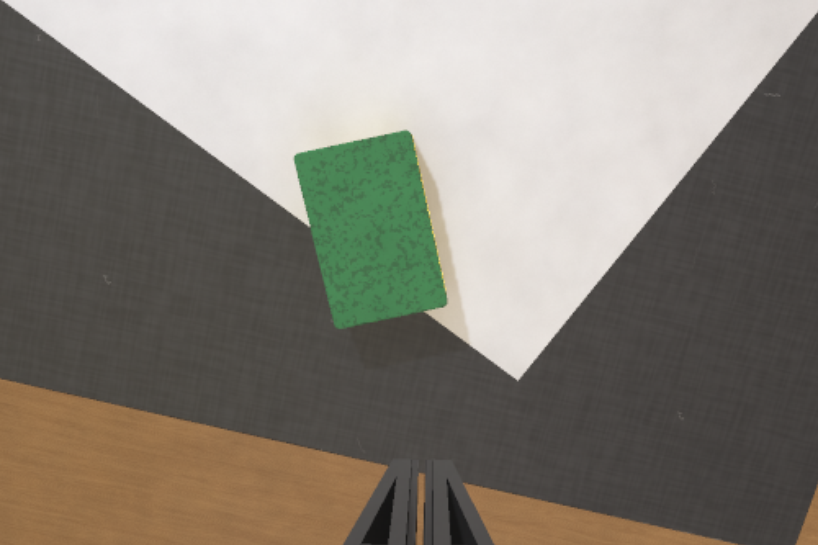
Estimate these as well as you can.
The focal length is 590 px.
Relative to the gripper's fingertips, the sponge is positioned 32 mm left, 11 mm up and 262 mm forward.
To grasp the point at <737, 480>, the jaws have to slide right.
From the end effector fingertips to the point at <753, 455> it is 400 mm.
The distance from the camera to the point at <737, 480> is 409 mm.
